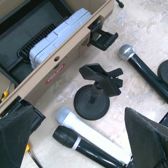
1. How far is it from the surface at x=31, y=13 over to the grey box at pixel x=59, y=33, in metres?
0.172
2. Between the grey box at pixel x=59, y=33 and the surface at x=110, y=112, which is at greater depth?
surface at x=110, y=112
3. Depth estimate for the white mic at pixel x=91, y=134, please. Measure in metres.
0.403
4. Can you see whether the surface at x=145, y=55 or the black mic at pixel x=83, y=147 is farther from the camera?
surface at x=145, y=55
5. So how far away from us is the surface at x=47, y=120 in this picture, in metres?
0.443
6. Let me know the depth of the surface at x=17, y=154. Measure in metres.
0.111
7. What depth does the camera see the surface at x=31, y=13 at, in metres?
0.461
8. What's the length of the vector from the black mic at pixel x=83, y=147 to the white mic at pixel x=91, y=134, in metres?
0.038
